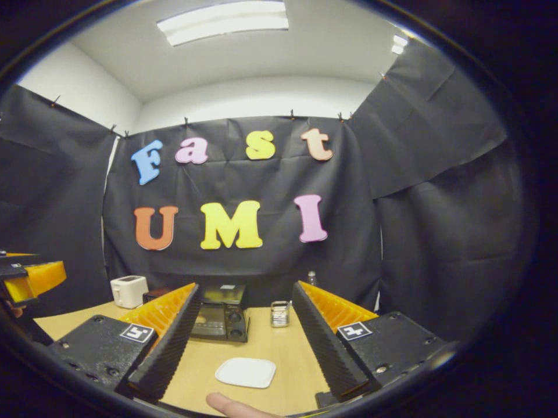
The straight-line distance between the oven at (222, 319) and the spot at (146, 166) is 50 in.
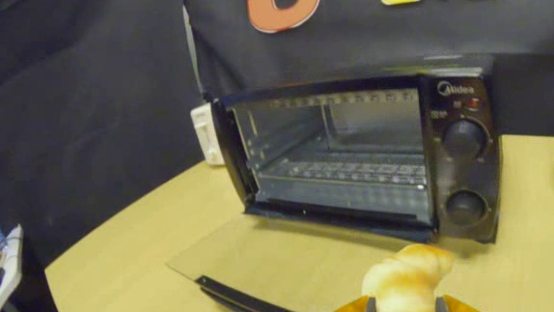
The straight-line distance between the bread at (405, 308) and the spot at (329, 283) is 7 in.
